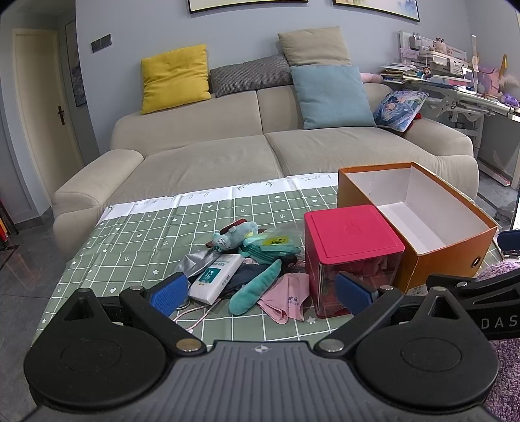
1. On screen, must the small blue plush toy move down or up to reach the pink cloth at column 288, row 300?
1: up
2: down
2
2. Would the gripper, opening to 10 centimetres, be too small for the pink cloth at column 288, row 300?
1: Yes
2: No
2
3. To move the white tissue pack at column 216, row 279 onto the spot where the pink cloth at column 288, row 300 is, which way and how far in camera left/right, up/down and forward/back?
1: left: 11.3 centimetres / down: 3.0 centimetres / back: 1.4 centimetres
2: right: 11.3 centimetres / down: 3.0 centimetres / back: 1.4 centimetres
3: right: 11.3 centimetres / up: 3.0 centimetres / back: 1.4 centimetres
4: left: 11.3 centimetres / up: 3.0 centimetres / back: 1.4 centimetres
2
